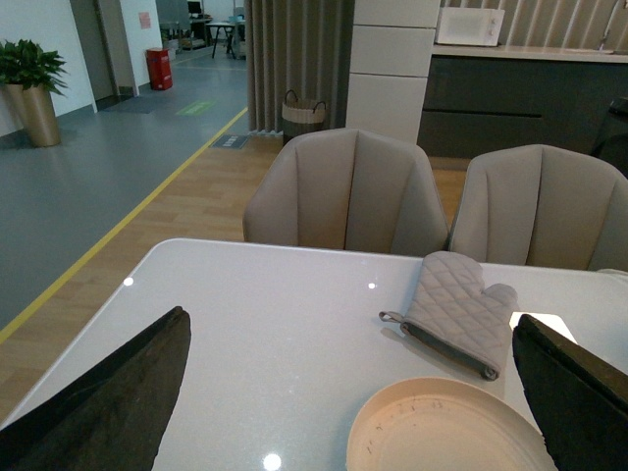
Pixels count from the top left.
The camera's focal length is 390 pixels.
Horizontally, the empty cream plate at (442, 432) is offset from the gripper to the right.
The gripper's remaining advance to be level with the empty cream plate is 192 mm.
In the end effector frame, the vertical misalignment between the approach axis and the empty cream plate is 332 mm down.
